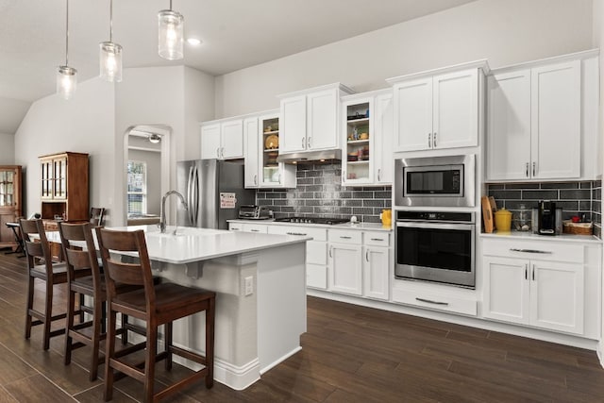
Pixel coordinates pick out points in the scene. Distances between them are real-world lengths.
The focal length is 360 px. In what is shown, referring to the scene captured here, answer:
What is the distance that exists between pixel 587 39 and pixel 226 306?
395cm

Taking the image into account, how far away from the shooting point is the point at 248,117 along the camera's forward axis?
17.9 feet

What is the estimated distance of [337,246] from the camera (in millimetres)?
4172

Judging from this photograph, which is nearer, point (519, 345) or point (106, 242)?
point (106, 242)

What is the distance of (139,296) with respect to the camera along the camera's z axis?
2.18 m

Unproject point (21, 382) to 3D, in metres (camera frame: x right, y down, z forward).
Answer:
(-1.80, 1.16, 2.34)

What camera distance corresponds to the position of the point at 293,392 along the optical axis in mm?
2256

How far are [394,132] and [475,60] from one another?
1.05m

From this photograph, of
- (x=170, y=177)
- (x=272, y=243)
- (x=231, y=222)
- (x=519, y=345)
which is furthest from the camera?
(x=170, y=177)

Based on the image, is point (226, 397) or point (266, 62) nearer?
point (226, 397)

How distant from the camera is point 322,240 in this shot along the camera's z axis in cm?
429

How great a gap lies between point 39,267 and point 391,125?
370cm

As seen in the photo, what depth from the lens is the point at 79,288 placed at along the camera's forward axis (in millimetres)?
2633

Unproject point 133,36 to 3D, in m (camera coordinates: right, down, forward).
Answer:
(-2.22, -2.18, 4.82)

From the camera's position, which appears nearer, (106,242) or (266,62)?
(106,242)

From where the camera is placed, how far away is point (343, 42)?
4910mm

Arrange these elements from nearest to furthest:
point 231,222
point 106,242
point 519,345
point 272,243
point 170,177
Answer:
point 106,242, point 272,243, point 519,345, point 231,222, point 170,177

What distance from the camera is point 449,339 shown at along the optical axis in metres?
3.12

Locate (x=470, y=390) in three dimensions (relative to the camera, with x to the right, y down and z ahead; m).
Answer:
(1.06, 1.18, 2.29)

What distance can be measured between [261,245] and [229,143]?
362 cm

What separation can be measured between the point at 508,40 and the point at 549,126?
1.13 meters

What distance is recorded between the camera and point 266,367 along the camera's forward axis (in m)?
2.54

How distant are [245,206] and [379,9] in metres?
3.17
